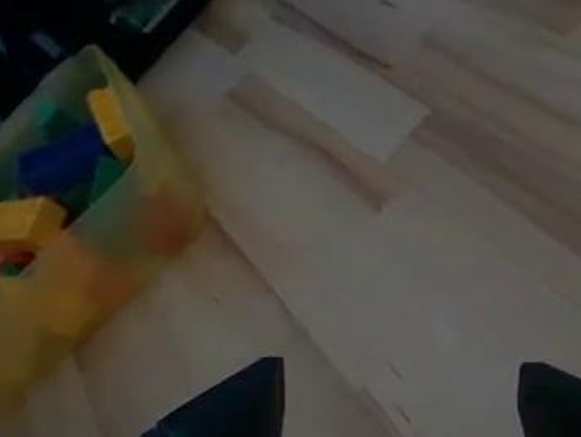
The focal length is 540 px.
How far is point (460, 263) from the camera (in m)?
0.25
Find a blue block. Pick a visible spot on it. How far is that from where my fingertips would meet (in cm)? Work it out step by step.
Where the fingertips would meet: at (409, 379), depth ~ 10.9 cm
Blue block: at (58, 165), depth ~ 37.5 cm
Ahead = object depth - fingertip depth = 37.5 - 10.9 = 26.6 cm
Right of the fingertips ~ -21.9 cm
Down from the fingertips ~ -10.4 cm
Distance = sqrt(ahead**2 + right**2 + down**2) = sqrt(26.6**2 + (-21.9)**2 + (-10.4)**2) = 36.0 cm
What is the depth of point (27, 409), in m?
0.37
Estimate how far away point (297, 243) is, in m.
0.31
